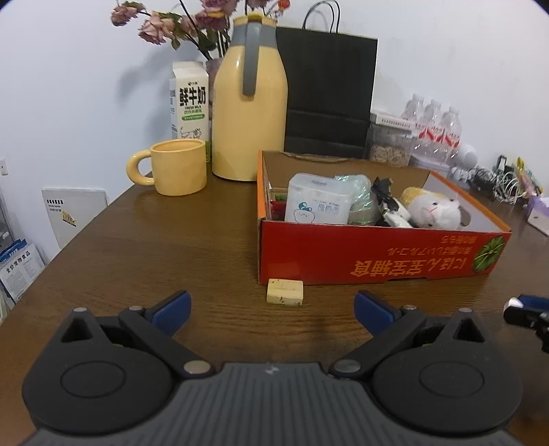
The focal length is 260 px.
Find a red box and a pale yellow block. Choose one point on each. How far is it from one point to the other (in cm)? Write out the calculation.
Red box: at (315, 254), depth ≈ 21.6 cm
Pale yellow block: at (283, 291), depth ≈ 21.7 cm
Difference across the image ≈ 4.2 cm
Depth difference = 21.7 − 21.6 = 0.1 cm
Straight-line distance = √(difference across the image² + depth difference²) = √(4.2² + 0.1²) = 4.2 cm
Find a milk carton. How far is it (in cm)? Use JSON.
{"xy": [189, 84], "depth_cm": 44.5}
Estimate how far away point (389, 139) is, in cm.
51.7
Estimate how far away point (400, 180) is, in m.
0.418
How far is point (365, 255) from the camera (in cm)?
22.0
